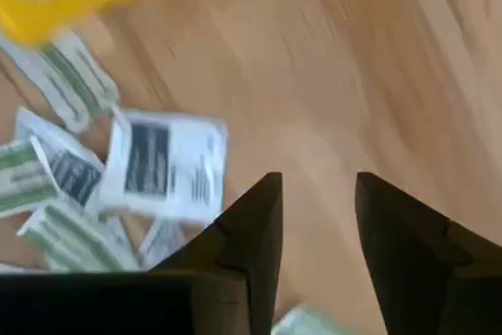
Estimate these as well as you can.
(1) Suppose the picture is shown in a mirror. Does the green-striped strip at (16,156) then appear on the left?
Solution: no
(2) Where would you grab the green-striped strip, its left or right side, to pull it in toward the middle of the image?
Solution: right
